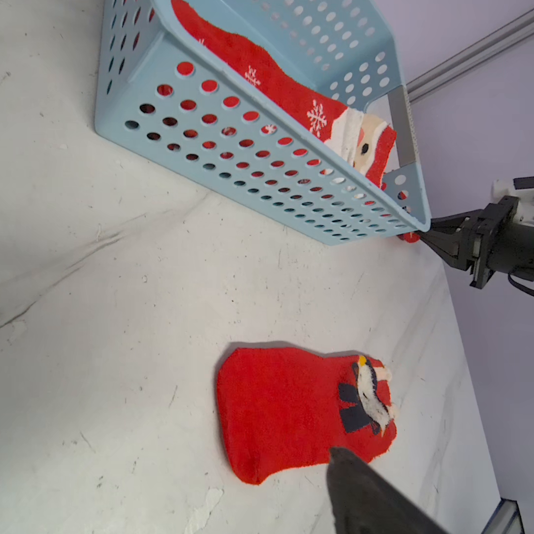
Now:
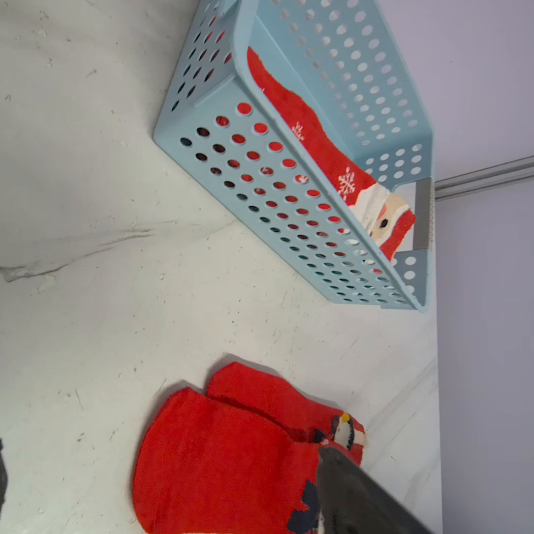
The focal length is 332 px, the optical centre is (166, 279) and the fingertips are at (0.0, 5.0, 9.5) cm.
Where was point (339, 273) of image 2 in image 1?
[331, 215]
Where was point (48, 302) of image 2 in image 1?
[24, 351]
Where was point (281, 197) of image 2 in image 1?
[251, 154]
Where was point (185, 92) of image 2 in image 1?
[116, 68]
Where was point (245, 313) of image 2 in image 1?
[243, 287]
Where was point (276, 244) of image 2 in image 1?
[258, 204]
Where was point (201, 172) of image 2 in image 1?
[157, 152]
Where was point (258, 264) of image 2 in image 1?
[244, 231]
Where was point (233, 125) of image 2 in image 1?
[177, 91]
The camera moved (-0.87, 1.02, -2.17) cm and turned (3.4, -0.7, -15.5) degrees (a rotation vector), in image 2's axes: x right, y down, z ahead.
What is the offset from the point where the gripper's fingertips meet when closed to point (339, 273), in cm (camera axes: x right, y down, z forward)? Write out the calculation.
Match in image 1: (331, 215)
Lens distortion: small
Without the rotation = (331, 215) rotated by (-3.4, 0.7, 15.5) degrees = (344, 281)
Shift in y = 281 - 273 = 8 px, too small to triangulate
Depth by eye: about 29.4 cm
Right of the camera = (x - centre x) * depth / focal length = (339 - 166) * 29.4 / 332 = 15.3 cm
Down from the camera = (y - centre y) * depth / focal length = (273 - 279) * 29.4 / 332 = -0.5 cm
Offset = (right, down, depth) - fingertips = (15.3, -0.5, 29.4) - (0.0, 5.0, 9.5) = (15.3, -5.5, 19.9) cm
Between the fingers? no
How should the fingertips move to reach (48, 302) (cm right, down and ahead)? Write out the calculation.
Match in image 1: (24, 351)
Lens distortion: small
Without the rotation = (24, 351) rotated by (-3.4, 0.7, 15.5) degrees = (10, 331)
Shift in x = 10 - 48 = -38 px
Pixels from centre = 10 - 166 = -156 px
Depth = (focal length * move right - pixels from centre * move ahead) / shift = (332 * (-0.87) - (-156) * (-2.17)) / (-38) = (-288.84 - 338.52) / (-38) = -627.36 / (-38) = 16.5 cm
Right of the camera = (x - centre x) * depth / focal length = (48 - 166) * 16.5 / 332 = -5.9 cm
Down from the camera = (y - centre y) * depth / focal length = (302 - 279) * 16.5 / 332 = 1.1 cm
Offset = (right, down, depth) - fingertips = (-5.9, 1.1, 16.5) - (0.0, 5.0, 9.5) = (-5.9, -3.9, 7.0) cm
Between the fingers? no
